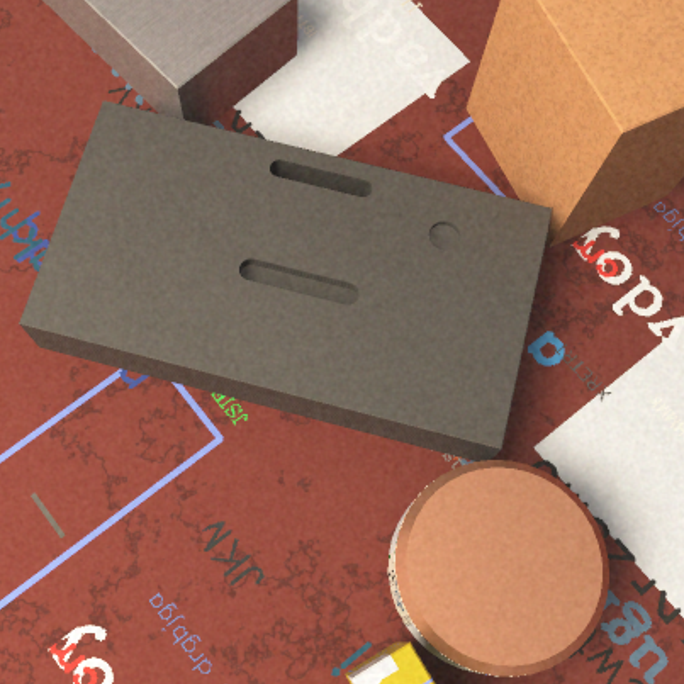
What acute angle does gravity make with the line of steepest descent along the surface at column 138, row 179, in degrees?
90
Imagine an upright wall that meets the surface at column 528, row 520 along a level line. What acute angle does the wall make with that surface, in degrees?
90
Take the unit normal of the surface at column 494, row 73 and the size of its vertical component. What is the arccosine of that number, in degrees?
90
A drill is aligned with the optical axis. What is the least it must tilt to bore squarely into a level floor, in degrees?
20
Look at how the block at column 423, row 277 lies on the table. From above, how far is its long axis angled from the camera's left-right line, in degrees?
14
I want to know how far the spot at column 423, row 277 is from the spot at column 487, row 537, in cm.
11
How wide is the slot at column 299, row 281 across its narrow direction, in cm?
1
